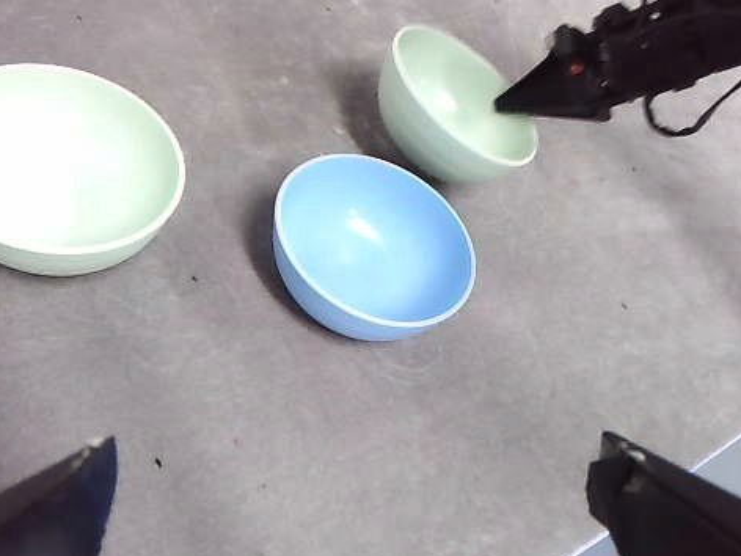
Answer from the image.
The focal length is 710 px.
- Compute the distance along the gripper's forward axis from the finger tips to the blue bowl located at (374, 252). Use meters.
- Around 0.371 m.
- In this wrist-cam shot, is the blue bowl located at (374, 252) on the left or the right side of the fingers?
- Right.
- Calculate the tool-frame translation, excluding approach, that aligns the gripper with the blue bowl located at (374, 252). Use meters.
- Right: 0.012 m and down: 0.062 m.
